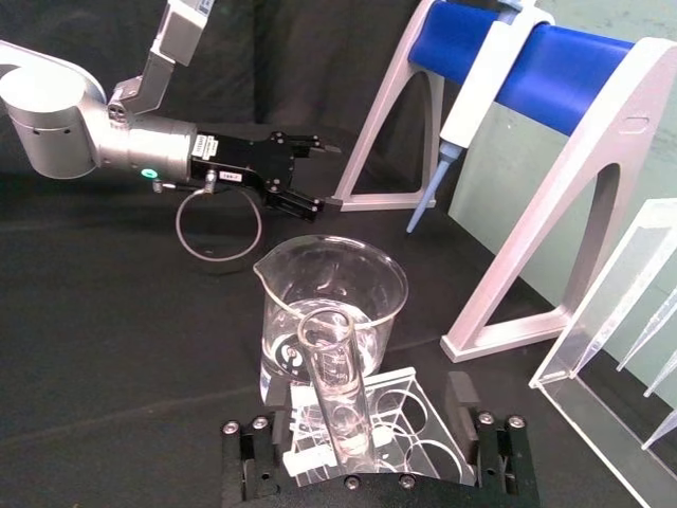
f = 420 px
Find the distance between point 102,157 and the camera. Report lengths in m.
Estimated at 0.369 m.

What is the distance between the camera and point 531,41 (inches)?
Somewhere near 13.7 in.

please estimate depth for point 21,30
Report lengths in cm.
Looks like 62.3 cm.

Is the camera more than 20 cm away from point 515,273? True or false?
true

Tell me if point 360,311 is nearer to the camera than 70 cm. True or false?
true

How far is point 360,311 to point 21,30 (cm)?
Approximately 69.4 cm.

